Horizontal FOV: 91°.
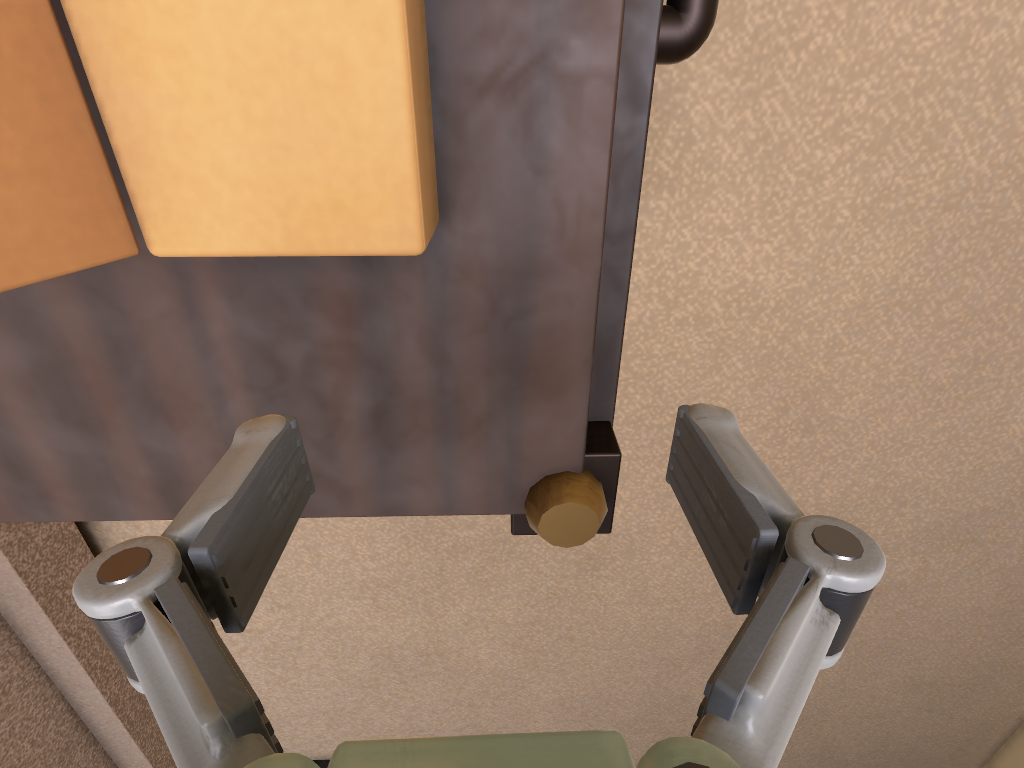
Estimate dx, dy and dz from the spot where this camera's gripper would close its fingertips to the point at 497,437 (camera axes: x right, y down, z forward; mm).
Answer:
(-2, 13, 150)

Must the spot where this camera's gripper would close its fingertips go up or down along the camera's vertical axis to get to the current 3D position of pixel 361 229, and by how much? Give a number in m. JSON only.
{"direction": "up", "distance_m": 0.071}

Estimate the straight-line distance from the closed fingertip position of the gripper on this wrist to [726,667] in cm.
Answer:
7.7

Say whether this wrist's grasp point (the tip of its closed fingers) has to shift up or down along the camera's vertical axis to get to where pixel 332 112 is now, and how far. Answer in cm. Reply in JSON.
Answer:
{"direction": "up", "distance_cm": 10.2}

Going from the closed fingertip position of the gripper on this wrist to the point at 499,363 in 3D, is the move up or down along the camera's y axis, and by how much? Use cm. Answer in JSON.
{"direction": "up", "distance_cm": 2.7}

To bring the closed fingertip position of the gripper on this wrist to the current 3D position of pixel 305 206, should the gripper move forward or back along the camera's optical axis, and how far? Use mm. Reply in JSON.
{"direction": "forward", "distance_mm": 39}

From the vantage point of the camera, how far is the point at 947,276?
1.072 metres

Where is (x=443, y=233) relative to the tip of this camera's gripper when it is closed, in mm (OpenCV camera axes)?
(-25, -84, 94)

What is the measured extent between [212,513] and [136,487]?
25.9 cm

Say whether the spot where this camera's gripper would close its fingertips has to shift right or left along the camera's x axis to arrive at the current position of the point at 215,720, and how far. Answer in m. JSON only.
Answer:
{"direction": "left", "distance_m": 0.033}

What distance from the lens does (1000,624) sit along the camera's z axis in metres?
1.665

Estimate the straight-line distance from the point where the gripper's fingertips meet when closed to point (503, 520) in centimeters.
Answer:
130.1

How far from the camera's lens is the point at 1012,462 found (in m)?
1.327

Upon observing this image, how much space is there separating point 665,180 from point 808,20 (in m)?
0.321

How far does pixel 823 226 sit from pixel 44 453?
1201 mm

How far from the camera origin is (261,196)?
172mm

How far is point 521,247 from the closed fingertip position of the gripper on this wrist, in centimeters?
12.6

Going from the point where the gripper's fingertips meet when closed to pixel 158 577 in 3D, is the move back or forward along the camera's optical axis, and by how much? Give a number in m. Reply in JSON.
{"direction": "back", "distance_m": 0.051}

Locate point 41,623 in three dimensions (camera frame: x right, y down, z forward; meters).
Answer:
(-1.130, 0.575, 1.218)

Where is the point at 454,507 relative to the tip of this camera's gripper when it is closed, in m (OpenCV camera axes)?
(-0.029, 0.059, 0.175)
